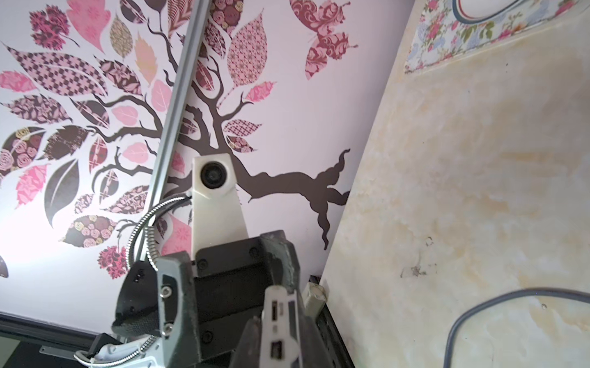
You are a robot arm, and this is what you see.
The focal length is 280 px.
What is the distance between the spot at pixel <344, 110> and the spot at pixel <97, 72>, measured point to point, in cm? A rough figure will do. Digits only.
58

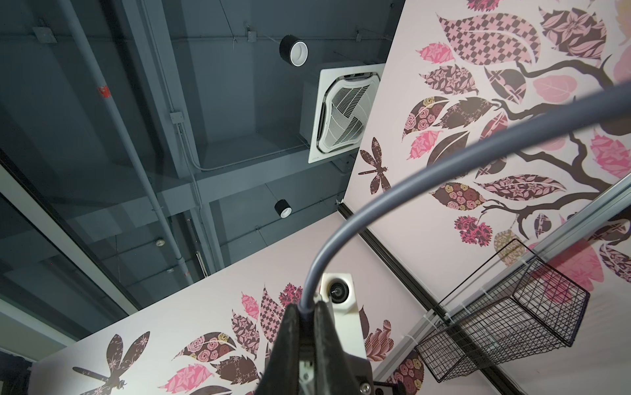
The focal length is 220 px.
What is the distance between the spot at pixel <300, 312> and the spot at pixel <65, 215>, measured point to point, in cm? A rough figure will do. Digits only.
249

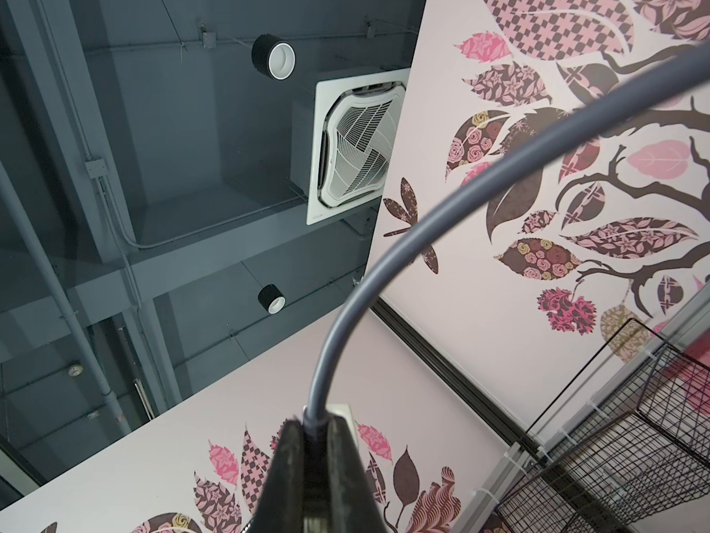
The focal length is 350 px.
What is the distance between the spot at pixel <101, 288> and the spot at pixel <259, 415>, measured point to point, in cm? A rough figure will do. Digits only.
181

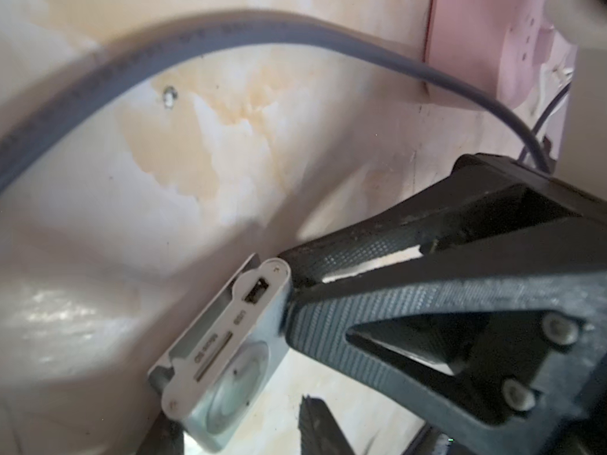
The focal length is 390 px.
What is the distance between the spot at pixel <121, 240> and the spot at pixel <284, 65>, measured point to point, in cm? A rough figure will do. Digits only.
6

